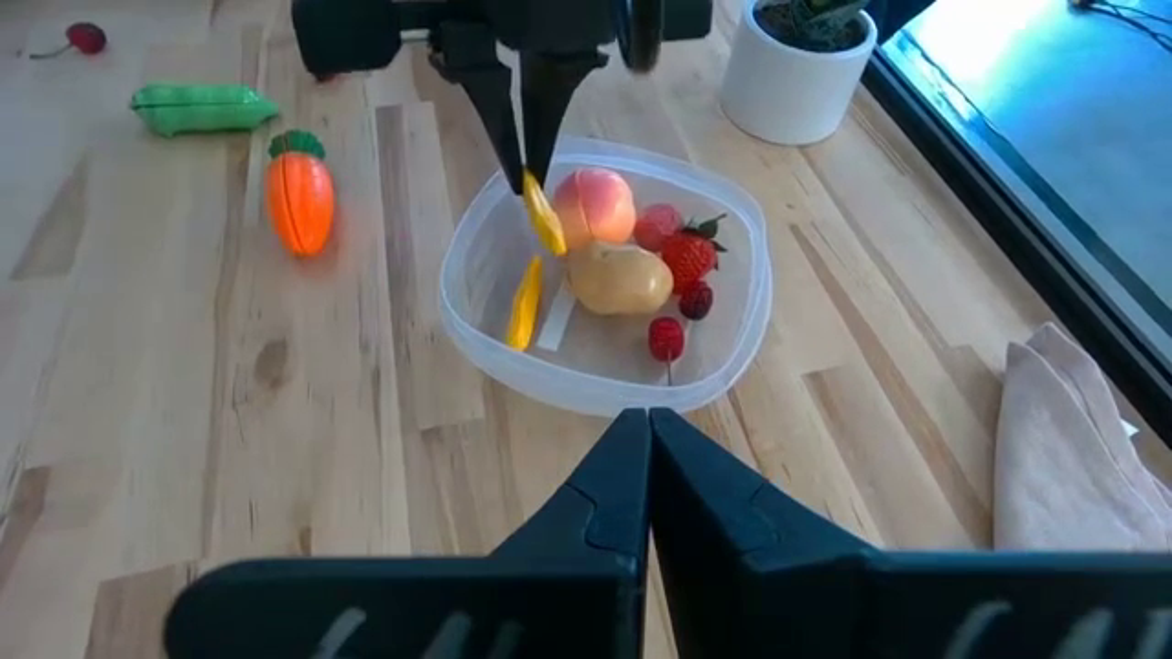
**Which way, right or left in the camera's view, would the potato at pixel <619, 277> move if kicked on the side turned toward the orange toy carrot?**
Right

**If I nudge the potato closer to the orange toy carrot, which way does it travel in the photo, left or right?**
Left

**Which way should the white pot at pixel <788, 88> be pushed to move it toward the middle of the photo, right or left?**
Left

